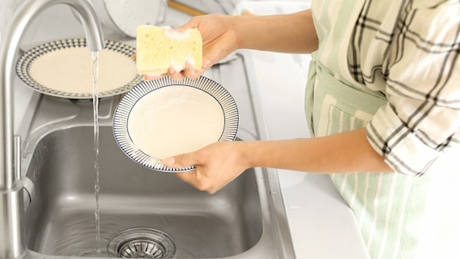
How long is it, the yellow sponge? 0.4 feet
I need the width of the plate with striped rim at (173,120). 0.7 feet
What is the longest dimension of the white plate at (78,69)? 0.8 feet
